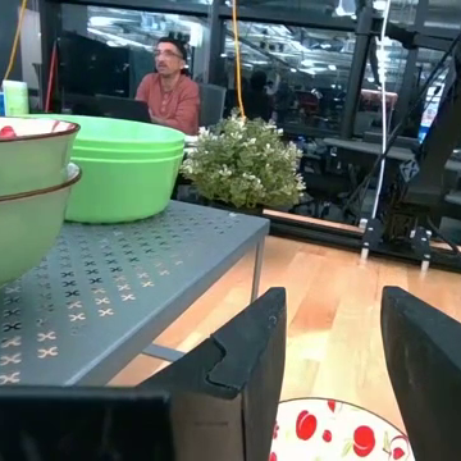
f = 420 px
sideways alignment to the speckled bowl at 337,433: 2.0 cm right.
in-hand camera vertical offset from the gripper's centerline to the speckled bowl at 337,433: 14.9 cm down.
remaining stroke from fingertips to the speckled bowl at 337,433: 10.4 cm.
